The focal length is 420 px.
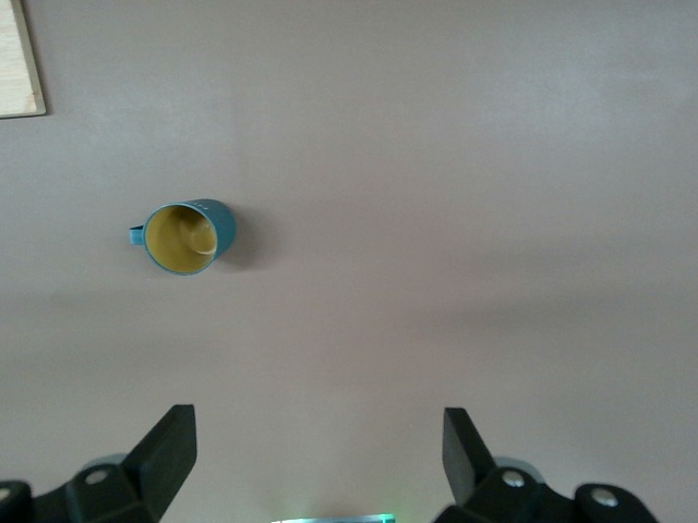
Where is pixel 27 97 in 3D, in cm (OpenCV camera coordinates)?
(-39.2, -20.1, 50.6)

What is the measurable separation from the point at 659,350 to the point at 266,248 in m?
0.59

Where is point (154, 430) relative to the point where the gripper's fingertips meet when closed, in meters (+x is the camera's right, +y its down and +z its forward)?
(-0.050, -0.008, -0.035)

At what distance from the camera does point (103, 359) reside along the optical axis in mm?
598

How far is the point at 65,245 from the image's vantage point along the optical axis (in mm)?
560

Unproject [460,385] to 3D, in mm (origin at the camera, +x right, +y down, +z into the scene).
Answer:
(160, 180, 619)

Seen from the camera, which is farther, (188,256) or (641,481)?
(641,481)

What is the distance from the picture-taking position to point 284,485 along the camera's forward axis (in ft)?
2.14

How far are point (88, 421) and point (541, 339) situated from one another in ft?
2.21

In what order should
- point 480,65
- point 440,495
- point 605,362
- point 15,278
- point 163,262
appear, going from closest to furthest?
point 163,262 → point 480,65 → point 15,278 → point 605,362 → point 440,495

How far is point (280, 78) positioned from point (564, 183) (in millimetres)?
390

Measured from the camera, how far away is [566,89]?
528 millimetres

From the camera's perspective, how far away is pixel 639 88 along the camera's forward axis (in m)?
0.53

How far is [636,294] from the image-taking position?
593 mm

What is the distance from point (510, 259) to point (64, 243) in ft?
1.98

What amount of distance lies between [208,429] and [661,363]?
68.0 cm

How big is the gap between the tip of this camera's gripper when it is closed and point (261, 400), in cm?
49.1

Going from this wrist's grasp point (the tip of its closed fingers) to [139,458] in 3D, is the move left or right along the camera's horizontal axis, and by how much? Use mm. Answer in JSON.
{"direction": "left", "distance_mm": 48}

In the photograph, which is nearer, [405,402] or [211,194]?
[211,194]

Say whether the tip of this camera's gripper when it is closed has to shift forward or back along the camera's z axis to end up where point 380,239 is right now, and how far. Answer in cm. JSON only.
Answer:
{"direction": "forward", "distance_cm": 40.2}

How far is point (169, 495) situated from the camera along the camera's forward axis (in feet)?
0.42

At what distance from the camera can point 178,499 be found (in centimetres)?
65.5

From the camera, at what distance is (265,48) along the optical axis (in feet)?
1.67

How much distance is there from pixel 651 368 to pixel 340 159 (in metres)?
0.55

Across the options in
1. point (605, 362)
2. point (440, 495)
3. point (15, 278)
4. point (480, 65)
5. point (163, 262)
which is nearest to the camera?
point (163, 262)

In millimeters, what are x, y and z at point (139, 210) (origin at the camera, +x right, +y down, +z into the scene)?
(-279, -69, 551)

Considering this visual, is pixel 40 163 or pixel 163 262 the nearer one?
pixel 163 262
